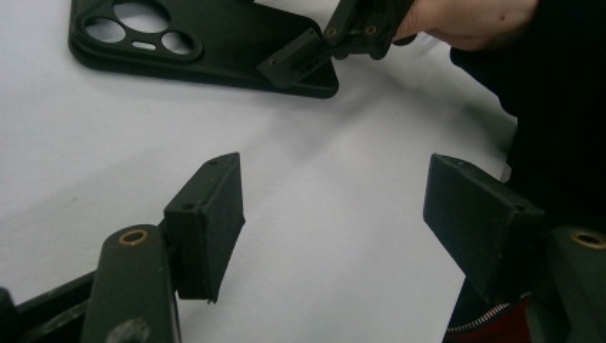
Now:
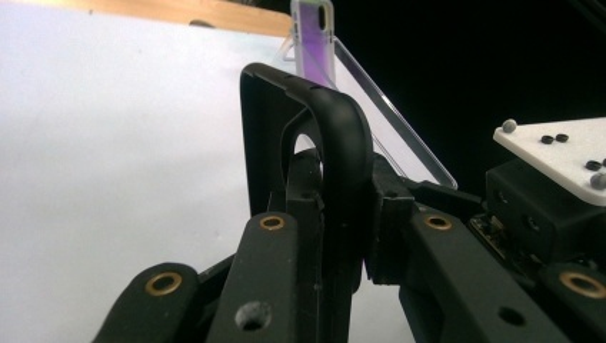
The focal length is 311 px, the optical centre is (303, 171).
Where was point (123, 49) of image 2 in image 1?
out of view
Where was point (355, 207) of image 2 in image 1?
moved
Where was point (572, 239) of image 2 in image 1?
moved
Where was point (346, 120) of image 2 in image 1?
moved
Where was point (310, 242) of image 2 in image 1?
on the gripper
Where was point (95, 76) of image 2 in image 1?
out of view
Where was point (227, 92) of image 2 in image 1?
out of view
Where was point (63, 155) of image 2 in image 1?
out of view
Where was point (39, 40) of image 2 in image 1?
out of view
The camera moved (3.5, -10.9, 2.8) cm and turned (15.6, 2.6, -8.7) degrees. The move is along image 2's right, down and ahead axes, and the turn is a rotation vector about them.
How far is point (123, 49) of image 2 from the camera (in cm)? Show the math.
Match in image 1: out of view, so can't triangulate
Depth by eye ~ 29.3 cm
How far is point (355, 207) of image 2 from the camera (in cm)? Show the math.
Match in image 1: it moved, so can't triangulate
Depth by eye ~ 8.9 cm
